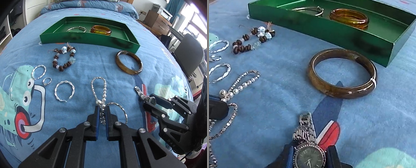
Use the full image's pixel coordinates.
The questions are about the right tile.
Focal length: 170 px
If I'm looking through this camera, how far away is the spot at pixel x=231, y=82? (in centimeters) 18.4 cm
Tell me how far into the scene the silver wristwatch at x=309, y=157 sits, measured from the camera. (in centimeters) 10.3 cm
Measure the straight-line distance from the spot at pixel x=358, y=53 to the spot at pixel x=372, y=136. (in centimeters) 11.9 cm
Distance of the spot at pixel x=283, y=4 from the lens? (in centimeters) 38.8 cm
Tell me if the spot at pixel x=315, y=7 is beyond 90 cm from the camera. no
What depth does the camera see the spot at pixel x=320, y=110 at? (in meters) 0.148 m
